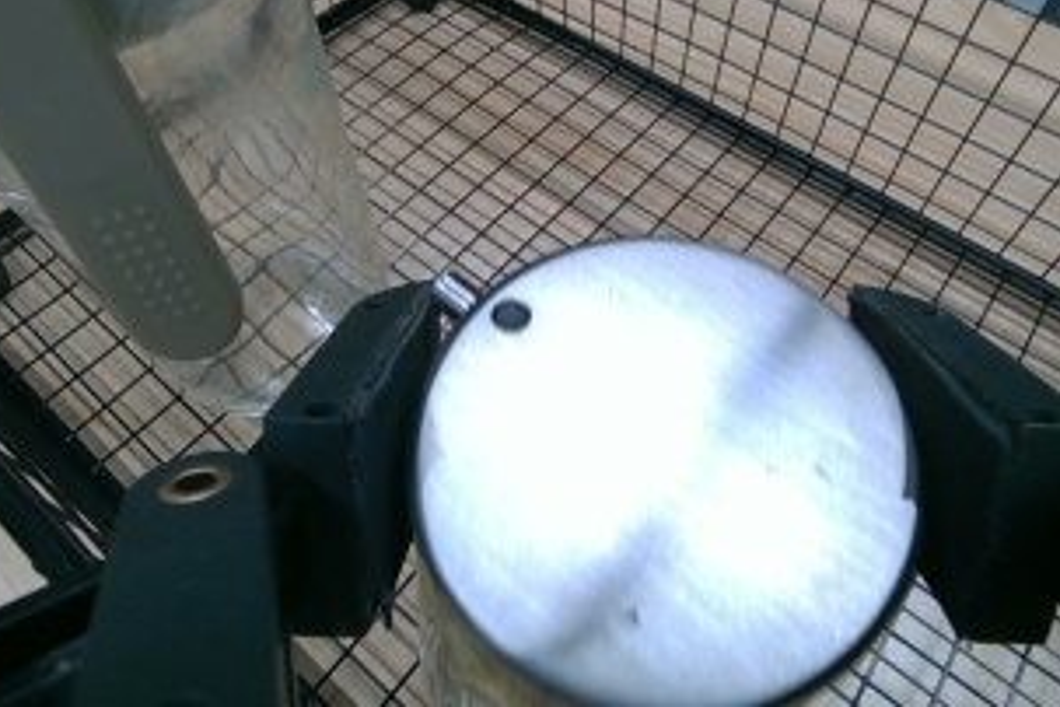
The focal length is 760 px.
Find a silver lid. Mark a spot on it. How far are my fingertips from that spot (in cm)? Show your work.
Where the fingertips would meet: at (636, 331), depth ≈ 11.2 cm
Silver lid: at (666, 509), depth ≈ 6.2 cm
Forward = object depth - fingertip depth = 6.2 - 11.2 = -5.0 cm
Right of the fingertips ≈ -0.1 cm
Down from the fingertips ≈ 1.2 cm
Distance = sqrt(forward^2 + right^2 + down^2) = sqrt((-5.0)^2 + (-0.1)^2 + 1.2^2) = 5.1 cm
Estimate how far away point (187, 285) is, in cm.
9.8
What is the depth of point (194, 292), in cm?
9.9
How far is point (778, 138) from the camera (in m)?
0.25
